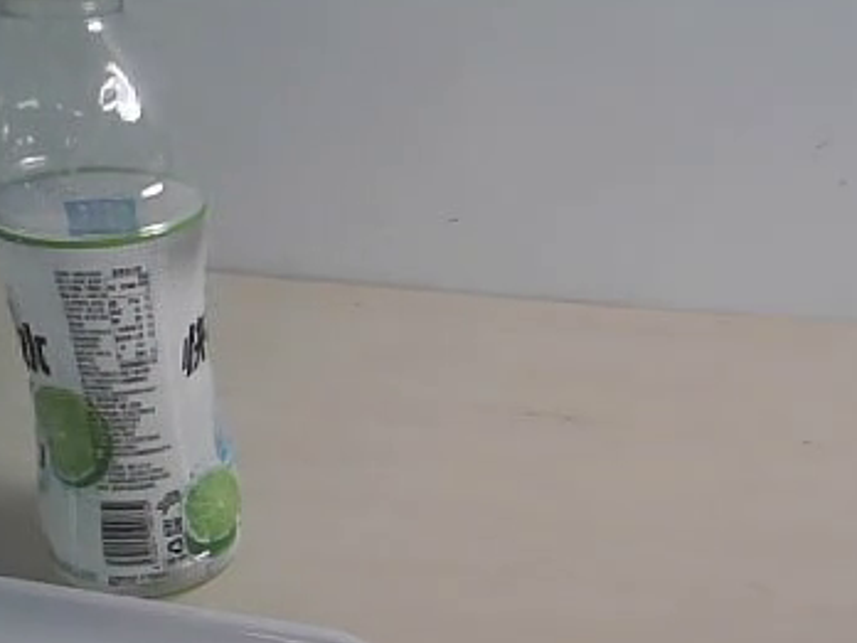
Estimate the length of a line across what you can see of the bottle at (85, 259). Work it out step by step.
Actual size ≈ 6.5 cm
Opposite edges: (0, 277), (205, 234)
Size in the image = √((205 - 0)² + (277 - 234)²) = 209 px
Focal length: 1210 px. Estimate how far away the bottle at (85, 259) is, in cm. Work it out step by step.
Depth = focal length · actual size / size in the image = 1210 · 6.5 / 209 = 37.6 cm
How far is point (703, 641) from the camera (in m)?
0.45
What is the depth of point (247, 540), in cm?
48.6
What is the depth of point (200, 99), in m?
0.68
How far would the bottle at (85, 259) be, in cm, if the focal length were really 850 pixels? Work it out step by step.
Depth = focal length · actual size / size in the image = 850 · 6.5 / 209 = 26.4 cm
